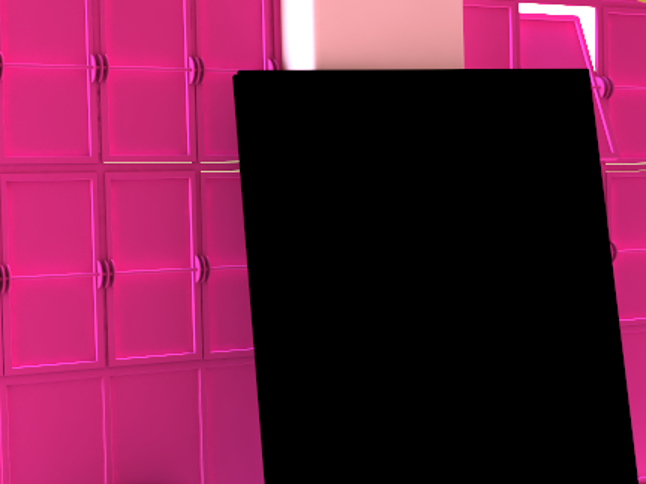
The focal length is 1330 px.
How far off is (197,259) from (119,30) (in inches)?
28.1

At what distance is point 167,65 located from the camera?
3938 millimetres

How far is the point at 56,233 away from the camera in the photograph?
3.77 meters

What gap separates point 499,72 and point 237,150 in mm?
834

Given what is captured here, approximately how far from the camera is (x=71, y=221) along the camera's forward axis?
3788mm

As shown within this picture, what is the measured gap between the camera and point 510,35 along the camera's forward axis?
4.59 metres

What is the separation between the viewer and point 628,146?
487 cm

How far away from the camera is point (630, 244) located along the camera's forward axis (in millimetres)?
4881

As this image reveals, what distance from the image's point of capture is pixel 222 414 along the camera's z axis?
4.05 m

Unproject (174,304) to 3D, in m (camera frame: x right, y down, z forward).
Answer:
(-0.44, 0.19, 3.95)

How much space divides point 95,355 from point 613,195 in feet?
6.69

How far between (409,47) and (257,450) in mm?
1331

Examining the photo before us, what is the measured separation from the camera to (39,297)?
374 centimetres

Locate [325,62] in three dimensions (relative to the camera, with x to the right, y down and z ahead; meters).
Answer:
(0.01, -0.54, 3.97)

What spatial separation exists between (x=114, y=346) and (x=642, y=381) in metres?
2.07

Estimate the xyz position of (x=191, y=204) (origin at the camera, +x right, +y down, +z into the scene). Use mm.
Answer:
(-397, -112, 3971)

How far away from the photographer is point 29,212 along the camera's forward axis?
3.72 m

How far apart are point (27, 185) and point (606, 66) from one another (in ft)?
7.16
